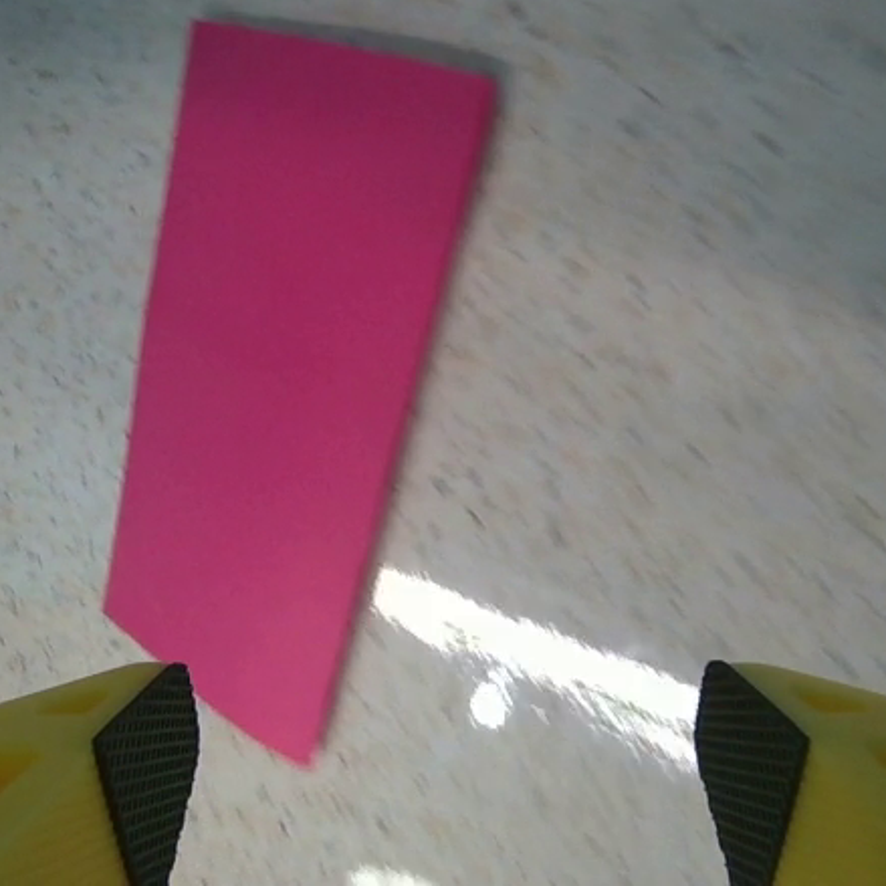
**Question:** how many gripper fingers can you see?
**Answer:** there are two gripper fingers in view.

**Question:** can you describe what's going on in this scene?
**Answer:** a flat, bright pink piece with straight edges and a slanted end is lying on a shiny, speckled off-white surface. two yellow gripper fingers with black ridged pads poke in from the bottom corners, and bright light is reflecting off the surface between them.

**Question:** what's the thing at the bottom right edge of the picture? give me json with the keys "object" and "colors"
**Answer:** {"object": "gripper finger", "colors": ["yellow", "black"]}

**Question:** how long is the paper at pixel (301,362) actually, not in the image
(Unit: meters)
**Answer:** 0.196 m

